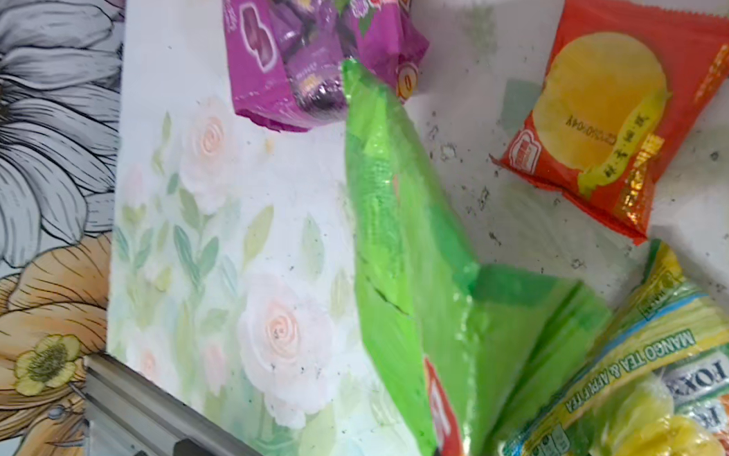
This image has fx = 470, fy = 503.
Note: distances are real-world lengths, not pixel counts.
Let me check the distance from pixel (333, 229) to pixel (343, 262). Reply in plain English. Somewhere around 2.4 centimeters.
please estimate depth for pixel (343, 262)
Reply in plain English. It's about 34.1 centimeters away.
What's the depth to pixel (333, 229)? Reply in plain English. I'd say 34.7 centimeters.
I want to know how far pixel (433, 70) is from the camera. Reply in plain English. That's 28.4 centimeters.
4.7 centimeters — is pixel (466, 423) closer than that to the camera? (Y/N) N
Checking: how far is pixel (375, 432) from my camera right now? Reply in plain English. Roughly 32.5 centimeters.
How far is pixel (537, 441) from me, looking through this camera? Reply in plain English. I'd say 22.2 centimeters.
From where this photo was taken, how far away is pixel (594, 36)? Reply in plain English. I'd say 19.9 centimeters.
